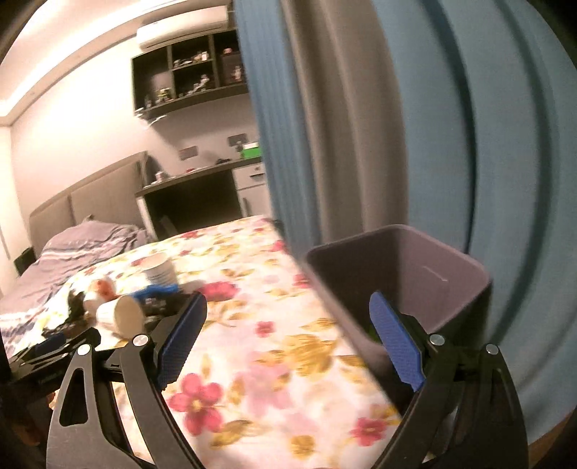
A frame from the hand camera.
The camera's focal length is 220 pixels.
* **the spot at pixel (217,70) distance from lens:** 1373 millimetres
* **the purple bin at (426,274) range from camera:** 363 millimetres
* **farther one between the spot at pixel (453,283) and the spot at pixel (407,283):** the spot at pixel (407,283)
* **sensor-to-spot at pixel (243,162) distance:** 1418 millimetres
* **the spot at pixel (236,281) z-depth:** 399 millimetres
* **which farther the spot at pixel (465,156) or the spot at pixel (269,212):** the spot at pixel (269,212)
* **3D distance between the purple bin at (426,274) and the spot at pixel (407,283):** 64 millimetres
